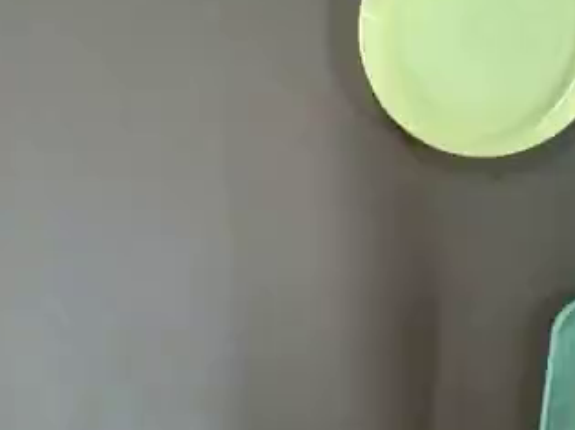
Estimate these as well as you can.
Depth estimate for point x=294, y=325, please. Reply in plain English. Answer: The camera is 0.555 m from point x=294, y=325.
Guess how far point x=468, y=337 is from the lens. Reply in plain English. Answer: Roughly 0.560 m from the viewpoint.
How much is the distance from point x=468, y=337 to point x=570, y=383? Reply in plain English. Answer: Around 0.089 m.
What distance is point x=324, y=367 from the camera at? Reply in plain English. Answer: 0.559 m, roughly.
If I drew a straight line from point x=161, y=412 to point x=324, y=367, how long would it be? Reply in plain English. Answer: Best guess: 0.135 m.
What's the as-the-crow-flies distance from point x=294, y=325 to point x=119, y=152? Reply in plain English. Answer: It's about 0.191 m.
